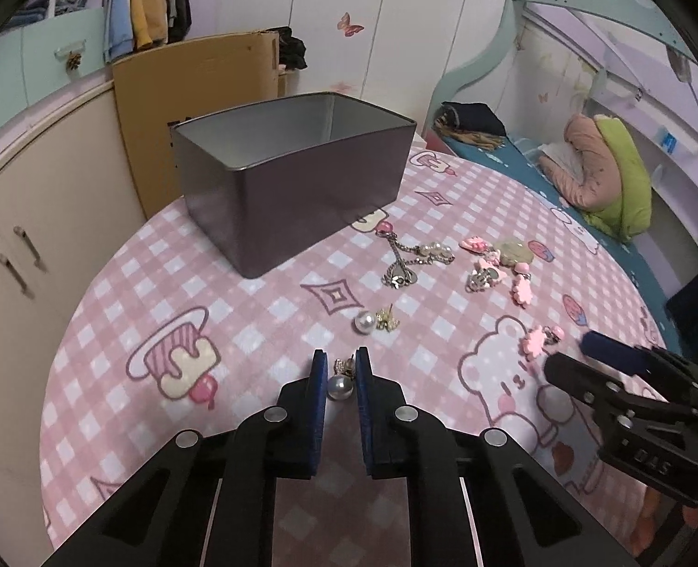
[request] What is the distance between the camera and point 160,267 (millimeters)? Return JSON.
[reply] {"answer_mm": 149}
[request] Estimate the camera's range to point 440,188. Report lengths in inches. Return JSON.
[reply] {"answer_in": 10.0}
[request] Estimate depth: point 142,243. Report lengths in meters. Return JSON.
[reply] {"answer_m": 0.159}
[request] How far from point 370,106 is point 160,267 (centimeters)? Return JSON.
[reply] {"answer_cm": 19.2}
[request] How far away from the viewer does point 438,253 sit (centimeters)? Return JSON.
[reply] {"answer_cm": 18.7}
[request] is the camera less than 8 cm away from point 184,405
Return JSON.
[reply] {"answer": false}
